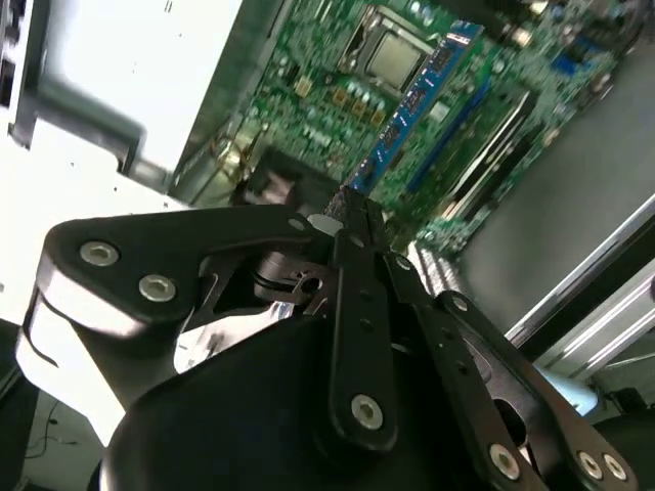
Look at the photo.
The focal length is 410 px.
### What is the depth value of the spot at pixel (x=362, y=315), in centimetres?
9.0 cm

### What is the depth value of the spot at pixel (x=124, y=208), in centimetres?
22.5 cm

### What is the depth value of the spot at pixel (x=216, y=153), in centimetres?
29.6 cm

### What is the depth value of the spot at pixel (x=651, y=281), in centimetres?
43.8 cm

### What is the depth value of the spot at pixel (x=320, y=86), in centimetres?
33.7 cm

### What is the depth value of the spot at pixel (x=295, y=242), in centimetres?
11.6 cm

